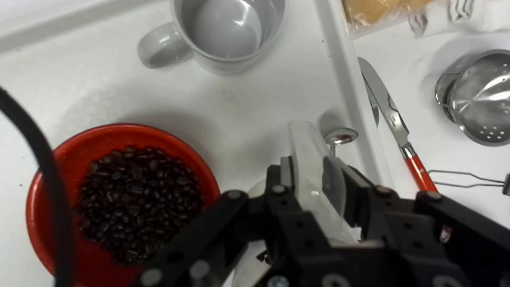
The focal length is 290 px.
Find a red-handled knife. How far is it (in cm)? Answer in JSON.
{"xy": [420, 173], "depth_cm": 33.2}
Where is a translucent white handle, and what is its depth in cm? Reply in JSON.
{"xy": [305, 138], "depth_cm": 17.1}
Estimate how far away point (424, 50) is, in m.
0.319
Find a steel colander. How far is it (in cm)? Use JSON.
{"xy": [488, 96], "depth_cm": 30.8}
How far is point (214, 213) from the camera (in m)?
0.109
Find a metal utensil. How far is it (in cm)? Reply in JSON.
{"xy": [341, 136], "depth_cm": 31.0}
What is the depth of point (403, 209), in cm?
11.8
